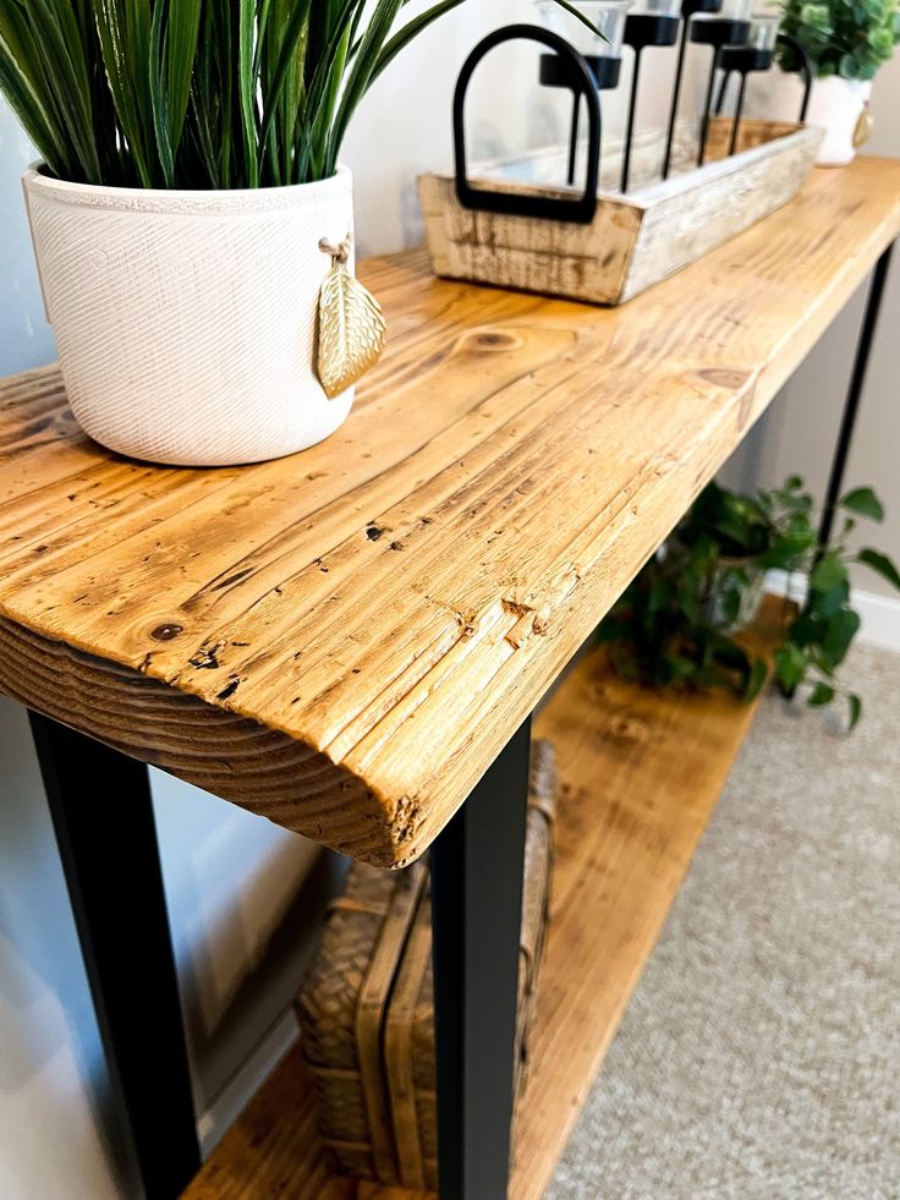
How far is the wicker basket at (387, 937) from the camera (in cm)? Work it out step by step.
Endpoints: (544, 742), (359, 1178)
Actual size ≈ 40.9 cm
Apparent size = √((544 - 359)² + (1178 - 742)²) = 474 px
Focal length ≈ 950 px
Depth = focal length · actual size / apparent size = 950 · 40.9 / 474 = 82.0 cm
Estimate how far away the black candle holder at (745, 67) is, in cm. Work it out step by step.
Endpoints: (729, 46), (729, 157)
Actual size ≈ 11.9 cm
Apparent size = 157 - 46 = 111 px
Depth = focal length · actual size / apparent size = 950 · 11.9 / 111 = 101.8 cm
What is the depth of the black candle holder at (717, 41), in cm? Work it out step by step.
Endpoints: (702, 18), (702, 165)
Actual size ≈ 14.7 cm
Apparent size = 165 - 18 = 147 px
Depth = focal length · actual size / apparent size = 950 · 14.7 / 147 = 95.0 cm
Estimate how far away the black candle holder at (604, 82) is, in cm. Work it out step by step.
Endpoints: (618, 57), (569, 185)
Actual size ≈ 11.3 cm
Apparent size = √((618 - 569)² + (185 - 57)²) = 137 px
Depth = focal length · actual size / apparent size = 950 · 11.3 / 137 = 78.4 cm
